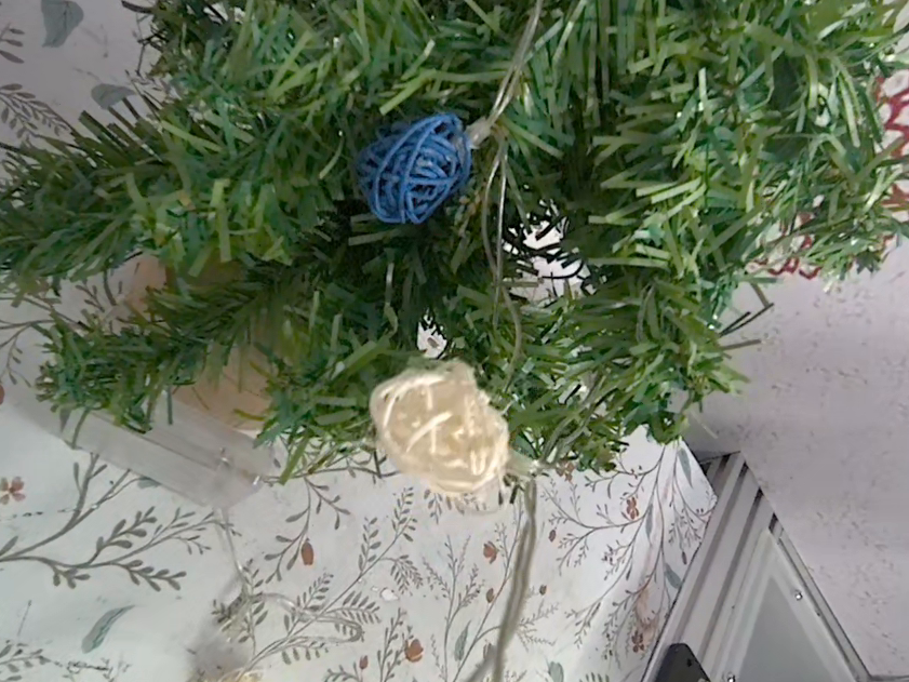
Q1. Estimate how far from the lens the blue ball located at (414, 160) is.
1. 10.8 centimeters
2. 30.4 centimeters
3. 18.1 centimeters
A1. 3. 18.1 centimeters

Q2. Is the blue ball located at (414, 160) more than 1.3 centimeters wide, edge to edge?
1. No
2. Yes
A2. 2. Yes

